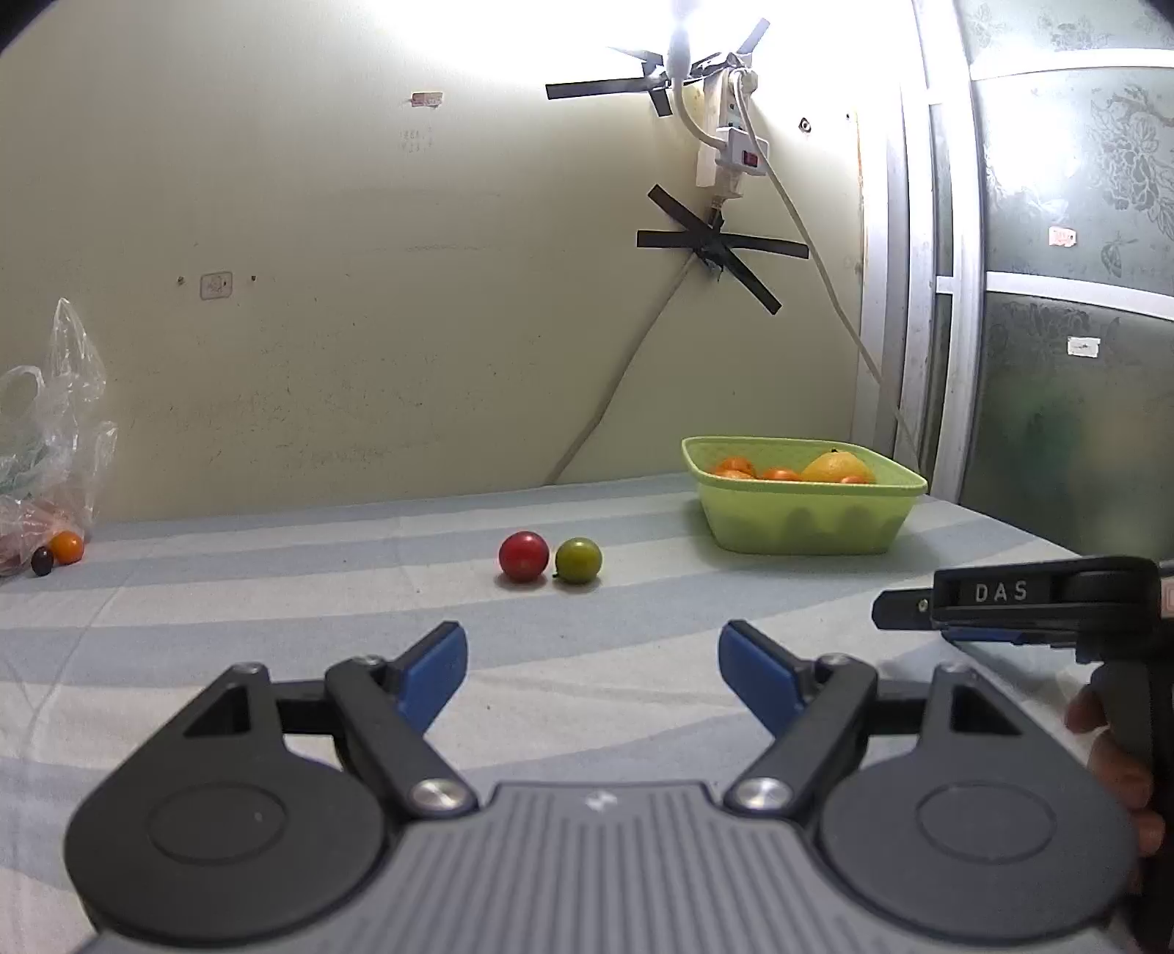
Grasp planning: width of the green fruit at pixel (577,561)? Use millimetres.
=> Maybe 27 millimetres.
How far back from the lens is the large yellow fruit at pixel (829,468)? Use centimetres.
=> Looks like 37.5 centimetres.
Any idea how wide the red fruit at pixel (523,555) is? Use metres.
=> It's about 0.029 metres across.
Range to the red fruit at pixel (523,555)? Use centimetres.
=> Roughly 31.0 centimetres.
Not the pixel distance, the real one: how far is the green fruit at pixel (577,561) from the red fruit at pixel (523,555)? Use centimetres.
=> I get 3.1 centimetres.
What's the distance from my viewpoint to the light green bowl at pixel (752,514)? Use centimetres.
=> Depth: 34.5 centimetres.
